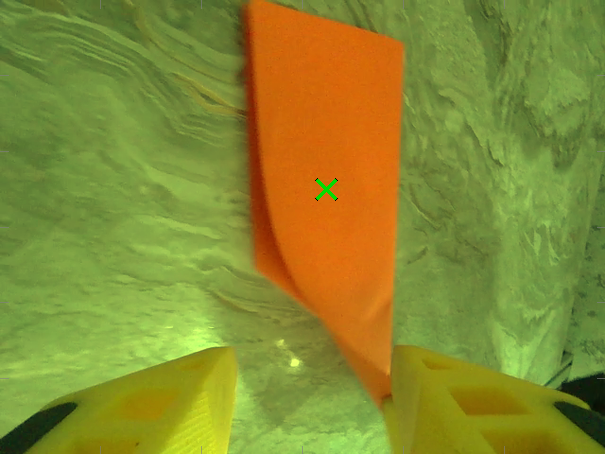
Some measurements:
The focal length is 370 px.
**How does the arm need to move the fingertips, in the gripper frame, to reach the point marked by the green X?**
0.7 centimeters right, then 1.2 centimeters up, then 9.7 centimeters forward

